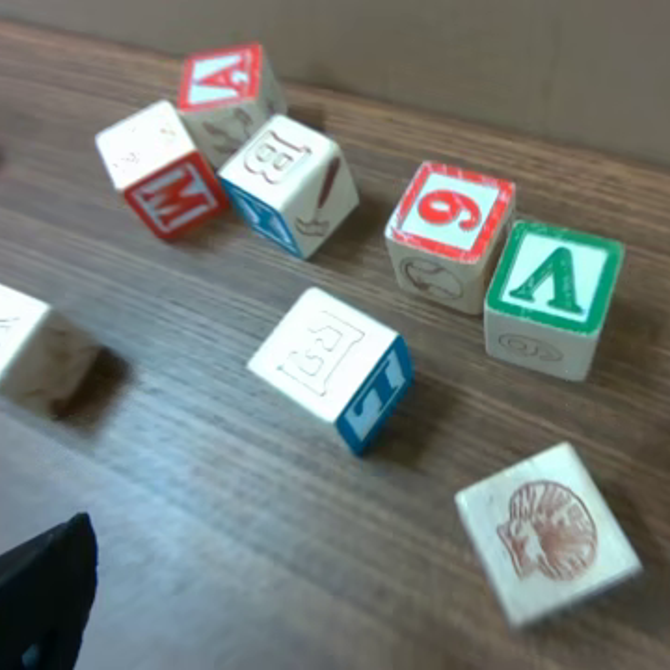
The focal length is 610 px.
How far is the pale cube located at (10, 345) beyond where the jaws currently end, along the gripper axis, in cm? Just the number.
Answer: 9.2
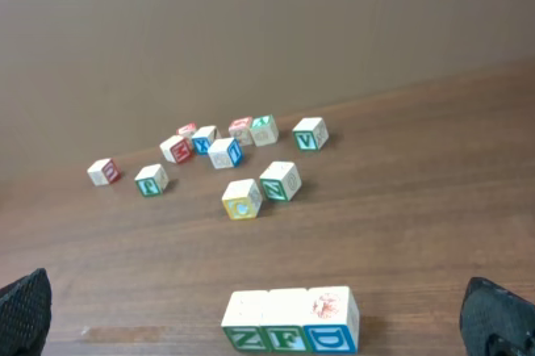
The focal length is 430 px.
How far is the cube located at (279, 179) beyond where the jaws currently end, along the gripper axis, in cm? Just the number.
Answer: 31.3
